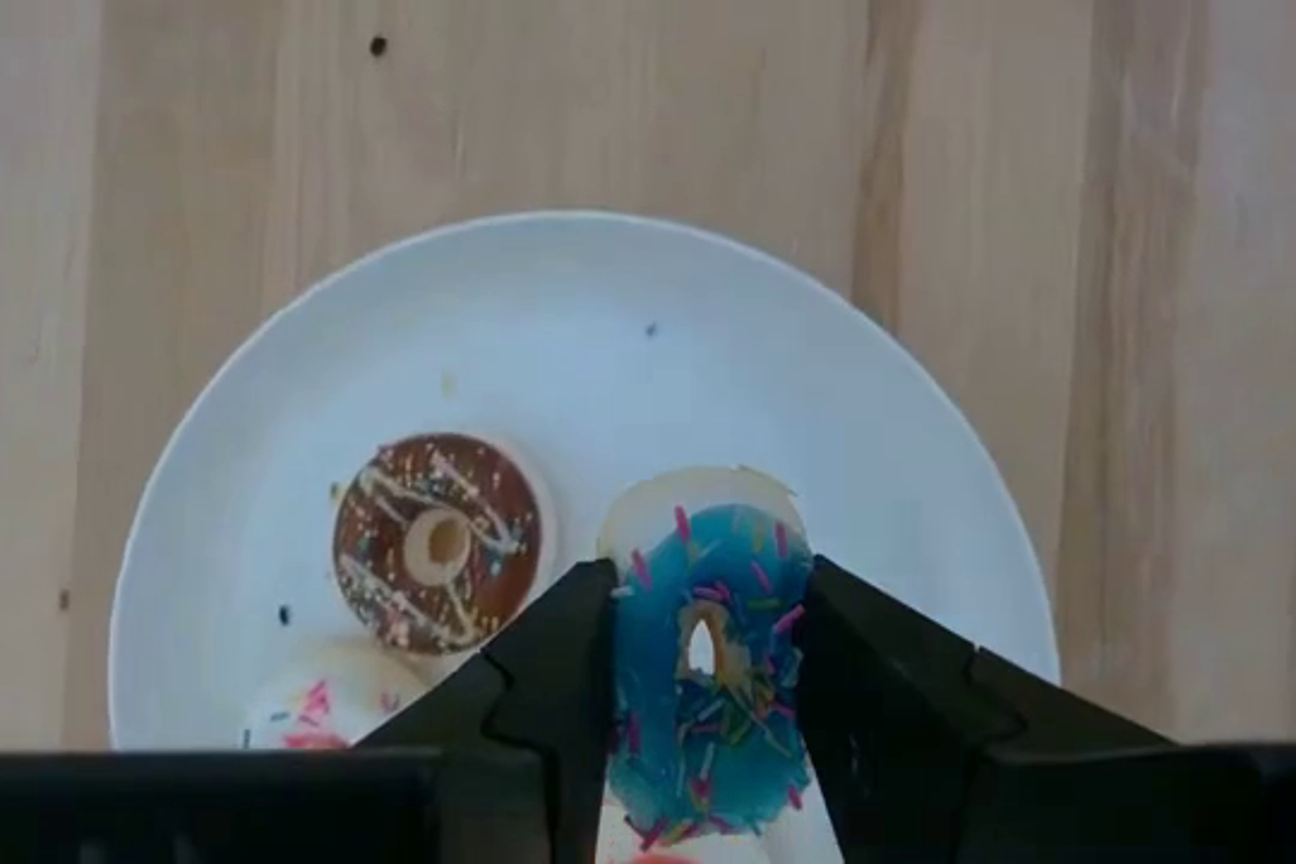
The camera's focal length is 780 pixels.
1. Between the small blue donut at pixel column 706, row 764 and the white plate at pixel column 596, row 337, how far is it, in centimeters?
Roughly 10.2cm.
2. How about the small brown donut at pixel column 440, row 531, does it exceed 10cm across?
No
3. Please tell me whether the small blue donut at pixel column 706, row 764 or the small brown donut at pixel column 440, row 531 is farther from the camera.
The small brown donut lies farther out.
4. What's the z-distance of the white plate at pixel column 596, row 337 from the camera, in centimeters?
Its depth is about 17.5cm.
